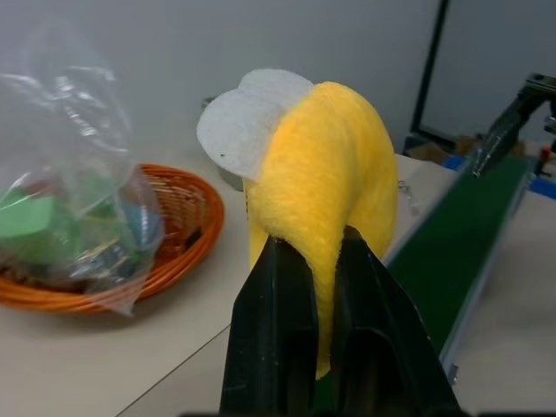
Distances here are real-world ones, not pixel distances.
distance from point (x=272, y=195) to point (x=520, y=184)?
The distance from point (x=272, y=195) to point (x=520, y=184) is 24.0 inches.
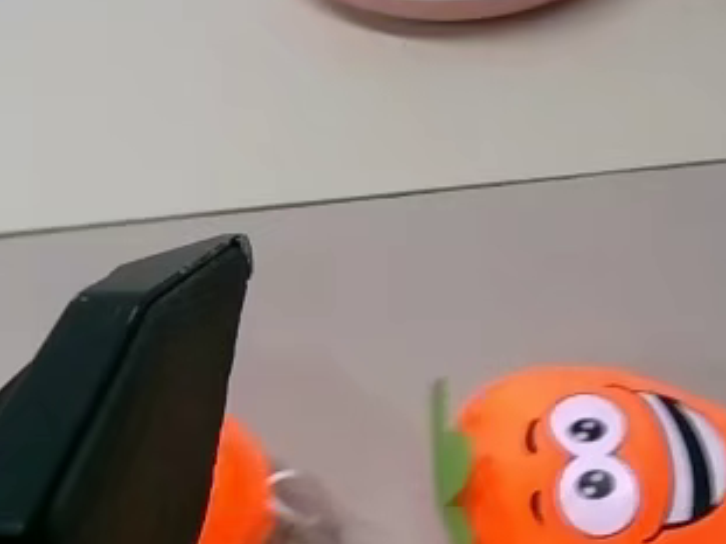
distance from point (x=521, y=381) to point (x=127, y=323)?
The distance from point (x=521, y=381) to point (x=127, y=323) is 7.2 inches.
